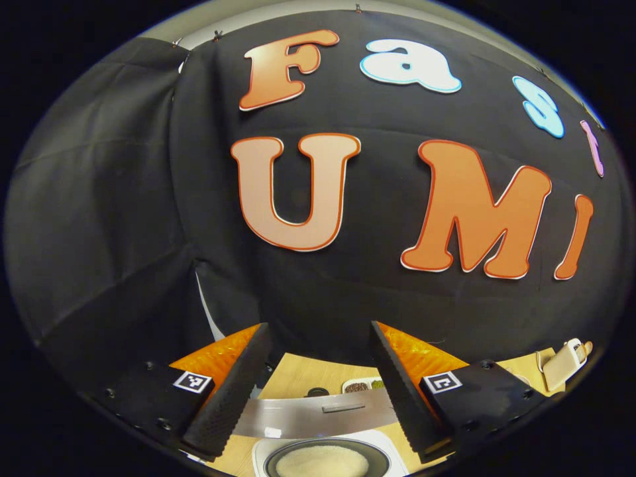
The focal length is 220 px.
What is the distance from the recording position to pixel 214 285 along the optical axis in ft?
2.227

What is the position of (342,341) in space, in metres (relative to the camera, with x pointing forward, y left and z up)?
(0.569, -0.074, -0.354)

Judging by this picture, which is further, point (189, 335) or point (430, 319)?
point (189, 335)

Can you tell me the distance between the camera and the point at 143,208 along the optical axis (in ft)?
1.398

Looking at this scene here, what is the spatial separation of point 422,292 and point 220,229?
0.593 meters

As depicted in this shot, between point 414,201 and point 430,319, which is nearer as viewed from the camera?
point 414,201

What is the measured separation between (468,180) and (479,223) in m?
0.103

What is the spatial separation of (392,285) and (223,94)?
745mm

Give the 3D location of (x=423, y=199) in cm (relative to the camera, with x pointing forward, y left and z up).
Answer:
(37.0, -20.6, 8.6)

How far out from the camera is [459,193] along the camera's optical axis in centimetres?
34.0

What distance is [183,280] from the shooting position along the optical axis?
0.575 meters

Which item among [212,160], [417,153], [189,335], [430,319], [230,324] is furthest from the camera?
[230,324]

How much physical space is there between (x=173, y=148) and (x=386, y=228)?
2.215 feet

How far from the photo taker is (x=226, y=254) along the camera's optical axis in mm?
633

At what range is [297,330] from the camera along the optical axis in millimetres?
627

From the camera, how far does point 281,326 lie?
0.653 meters

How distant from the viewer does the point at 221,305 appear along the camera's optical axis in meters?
0.702

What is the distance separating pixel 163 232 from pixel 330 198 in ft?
1.600

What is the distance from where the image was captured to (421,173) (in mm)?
356

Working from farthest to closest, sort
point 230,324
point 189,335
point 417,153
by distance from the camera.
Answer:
1. point 230,324
2. point 189,335
3. point 417,153

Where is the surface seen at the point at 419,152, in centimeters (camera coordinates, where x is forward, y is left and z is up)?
(34.0, -19.3, 18.6)

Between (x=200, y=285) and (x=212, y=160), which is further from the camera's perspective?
(x=200, y=285)

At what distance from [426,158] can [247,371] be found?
1.426 feet
